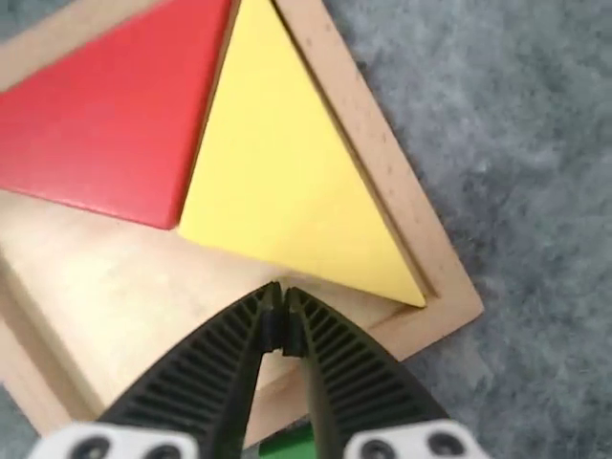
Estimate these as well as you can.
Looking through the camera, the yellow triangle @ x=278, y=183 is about 0.114 metres away.
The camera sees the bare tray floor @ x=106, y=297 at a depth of 0.120 metres.
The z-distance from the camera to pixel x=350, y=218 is 0.116 metres.
